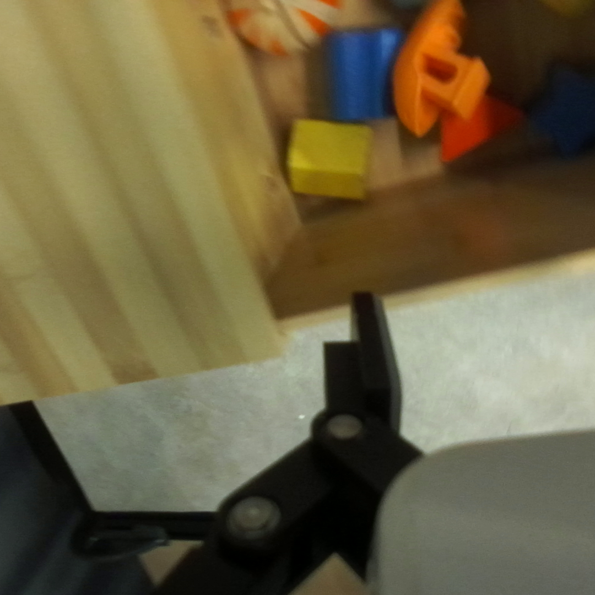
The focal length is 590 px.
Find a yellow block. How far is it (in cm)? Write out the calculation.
Pixel: (329, 160)
Edge pixels: (287, 154), (369, 163)
Apparent size = √((369 − 287)² + (163 − 154)²) = 82 px
Actual size ≈ 4.2 cm
Distance from the camera = focal length × actual size / apparent size = 590 × 4.2 / 82 = 30.2 cm
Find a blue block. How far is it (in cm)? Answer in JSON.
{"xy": [362, 73], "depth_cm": 28.0}
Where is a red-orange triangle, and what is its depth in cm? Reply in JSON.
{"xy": [476, 126], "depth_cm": 29.7}
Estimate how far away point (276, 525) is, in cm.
9.7
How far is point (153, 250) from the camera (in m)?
0.22
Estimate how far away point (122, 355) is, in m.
0.25
